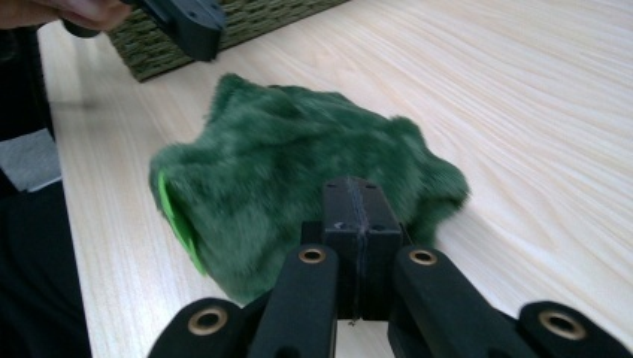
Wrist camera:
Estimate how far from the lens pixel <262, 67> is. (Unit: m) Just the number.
0.322
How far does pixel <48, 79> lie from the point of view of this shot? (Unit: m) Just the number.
0.361
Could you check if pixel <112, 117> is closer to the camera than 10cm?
no
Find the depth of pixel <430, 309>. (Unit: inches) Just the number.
2.1
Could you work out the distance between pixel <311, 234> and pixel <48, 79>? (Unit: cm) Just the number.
42.8
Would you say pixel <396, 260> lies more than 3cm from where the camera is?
yes
